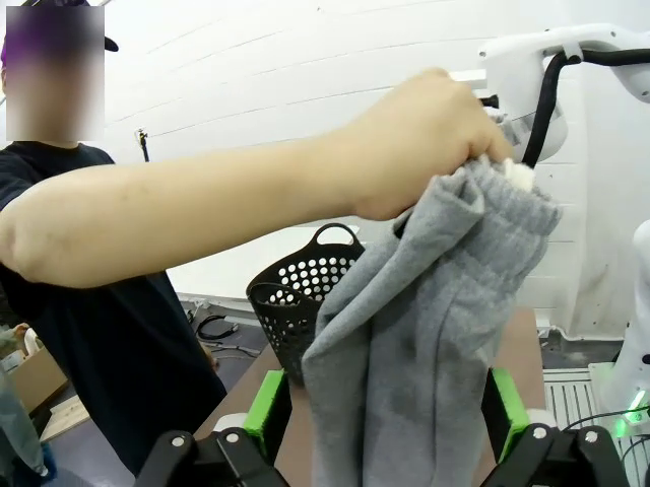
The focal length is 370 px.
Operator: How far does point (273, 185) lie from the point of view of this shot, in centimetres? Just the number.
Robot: 21.0
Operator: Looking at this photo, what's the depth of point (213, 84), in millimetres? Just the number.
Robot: 1874
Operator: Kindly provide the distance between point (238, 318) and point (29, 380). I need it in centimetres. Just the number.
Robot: 160.1
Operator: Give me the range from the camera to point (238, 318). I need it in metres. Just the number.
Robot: 2.413
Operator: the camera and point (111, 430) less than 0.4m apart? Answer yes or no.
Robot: no
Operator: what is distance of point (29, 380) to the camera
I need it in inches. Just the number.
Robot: 71.0
